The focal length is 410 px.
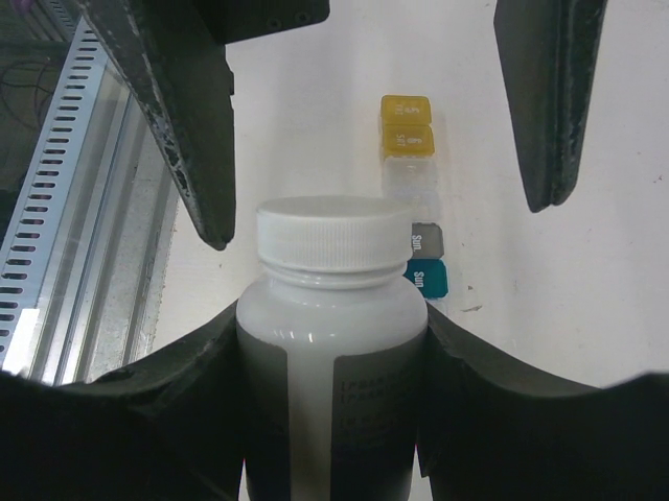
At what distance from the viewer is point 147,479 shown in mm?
62

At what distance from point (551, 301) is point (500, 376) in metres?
0.276

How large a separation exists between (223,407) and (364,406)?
0.032 meters

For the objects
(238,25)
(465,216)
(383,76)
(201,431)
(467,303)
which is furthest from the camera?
(383,76)

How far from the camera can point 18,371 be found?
28.0 cm

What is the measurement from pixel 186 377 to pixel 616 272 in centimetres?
34.8

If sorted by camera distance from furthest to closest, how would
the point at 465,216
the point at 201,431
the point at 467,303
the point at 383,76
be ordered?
the point at 383,76 > the point at 465,216 > the point at 467,303 > the point at 201,431

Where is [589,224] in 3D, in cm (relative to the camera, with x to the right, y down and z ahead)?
(20.8, -2.3, 33.2)

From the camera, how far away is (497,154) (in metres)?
0.351

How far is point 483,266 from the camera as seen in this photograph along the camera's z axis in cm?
31.6

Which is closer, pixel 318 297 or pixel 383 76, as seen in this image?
pixel 318 297

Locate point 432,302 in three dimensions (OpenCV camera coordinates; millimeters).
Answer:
(71, 36, 302)

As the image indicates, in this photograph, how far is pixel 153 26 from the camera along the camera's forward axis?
0.094 m

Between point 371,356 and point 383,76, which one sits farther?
point 383,76

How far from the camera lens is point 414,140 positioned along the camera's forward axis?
0.324 meters

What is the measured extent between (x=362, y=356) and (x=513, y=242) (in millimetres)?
274

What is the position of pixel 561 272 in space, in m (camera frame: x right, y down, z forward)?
(0.177, 0.015, 0.317)

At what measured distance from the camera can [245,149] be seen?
342mm

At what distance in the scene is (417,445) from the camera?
0.115m

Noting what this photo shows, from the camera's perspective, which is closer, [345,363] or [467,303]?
[345,363]

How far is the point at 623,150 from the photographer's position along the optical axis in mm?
358

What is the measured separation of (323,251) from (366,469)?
0.055 m
